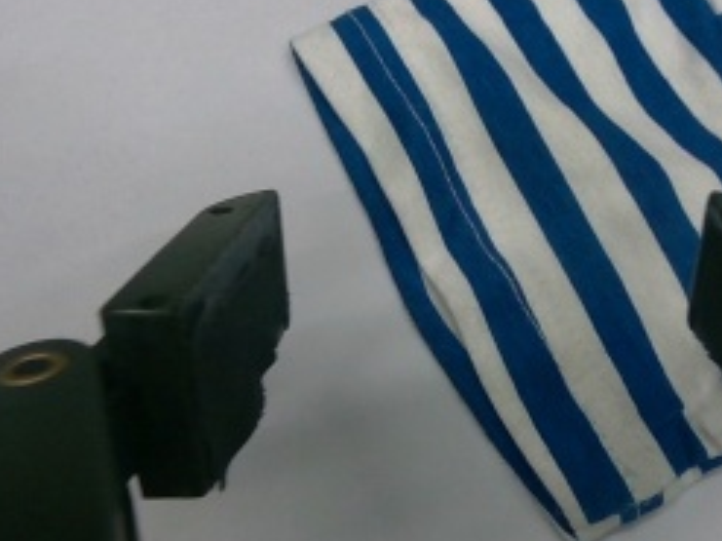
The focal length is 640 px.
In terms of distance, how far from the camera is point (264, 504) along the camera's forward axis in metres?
0.112

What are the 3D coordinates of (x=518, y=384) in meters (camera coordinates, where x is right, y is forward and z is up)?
(0.030, 0.117, -0.021)

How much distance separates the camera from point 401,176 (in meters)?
0.133

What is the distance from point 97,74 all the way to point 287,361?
0.256 ft

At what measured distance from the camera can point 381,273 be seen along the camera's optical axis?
0.414ft

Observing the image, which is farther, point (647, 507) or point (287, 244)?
point (287, 244)

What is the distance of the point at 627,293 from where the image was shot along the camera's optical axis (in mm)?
121

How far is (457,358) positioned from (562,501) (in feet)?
0.103

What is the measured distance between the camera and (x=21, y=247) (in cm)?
13.2

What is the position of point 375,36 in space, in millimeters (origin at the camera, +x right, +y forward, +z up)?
(4, 147, 54)

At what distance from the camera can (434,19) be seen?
0.485 ft

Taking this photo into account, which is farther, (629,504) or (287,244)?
(287,244)

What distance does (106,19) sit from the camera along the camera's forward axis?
5.98 inches

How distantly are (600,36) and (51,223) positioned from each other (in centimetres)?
12.6

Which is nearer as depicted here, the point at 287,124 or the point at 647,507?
the point at 647,507

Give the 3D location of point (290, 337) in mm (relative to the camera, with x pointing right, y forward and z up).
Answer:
(-13, 122, -13)

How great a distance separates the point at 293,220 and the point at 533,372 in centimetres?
5.6

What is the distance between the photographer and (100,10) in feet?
0.501

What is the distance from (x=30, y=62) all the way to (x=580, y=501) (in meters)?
0.145

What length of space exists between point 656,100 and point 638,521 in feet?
0.297

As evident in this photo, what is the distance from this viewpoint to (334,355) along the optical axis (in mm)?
121
